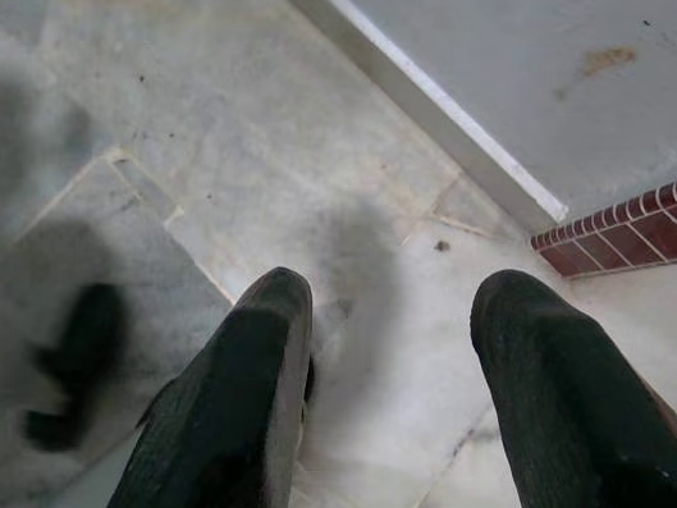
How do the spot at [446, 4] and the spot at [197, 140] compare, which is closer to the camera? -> The spot at [446, 4].
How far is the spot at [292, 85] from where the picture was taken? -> 68.0 centimeters.
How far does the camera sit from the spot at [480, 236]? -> 65.4 centimeters.
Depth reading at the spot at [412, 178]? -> 66.4 centimeters.
